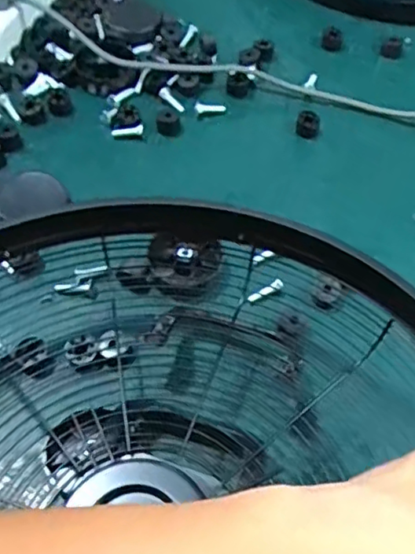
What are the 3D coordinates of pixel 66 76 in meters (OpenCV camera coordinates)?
(-0.149, -0.211, 0.661)

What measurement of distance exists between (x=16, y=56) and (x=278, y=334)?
1.404 feet

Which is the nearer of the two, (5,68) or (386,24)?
(5,68)

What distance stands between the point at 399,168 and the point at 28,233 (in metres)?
0.387

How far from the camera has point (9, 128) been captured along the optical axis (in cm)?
60.9

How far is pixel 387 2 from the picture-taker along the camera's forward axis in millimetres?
732

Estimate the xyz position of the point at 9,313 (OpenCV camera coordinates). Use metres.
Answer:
(-0.148, 0.028, 0.453)

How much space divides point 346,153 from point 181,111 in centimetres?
18.0

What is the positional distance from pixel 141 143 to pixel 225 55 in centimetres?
15.5

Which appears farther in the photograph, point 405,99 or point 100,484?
point 405,99

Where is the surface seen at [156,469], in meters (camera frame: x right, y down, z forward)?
(-0.031, 0.116, 0.355)

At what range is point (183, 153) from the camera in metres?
0.621

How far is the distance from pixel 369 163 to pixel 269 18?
0.239 meters

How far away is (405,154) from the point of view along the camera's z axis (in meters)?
0.634

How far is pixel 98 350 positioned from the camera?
0.472 metres

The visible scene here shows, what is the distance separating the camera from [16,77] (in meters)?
0.661

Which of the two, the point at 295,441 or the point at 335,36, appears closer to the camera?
the point at 295,441

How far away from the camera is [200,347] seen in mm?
479

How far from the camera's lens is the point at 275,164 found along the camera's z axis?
2.045ft

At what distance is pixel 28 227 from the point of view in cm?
42.8

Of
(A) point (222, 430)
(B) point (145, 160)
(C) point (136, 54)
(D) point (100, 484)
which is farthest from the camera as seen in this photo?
(C) point (136, 54)

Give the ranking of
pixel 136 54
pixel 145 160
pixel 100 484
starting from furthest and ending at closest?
pixel 136 54 > pixel 145 160 > pixel 100 484

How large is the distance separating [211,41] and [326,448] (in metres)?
0.480
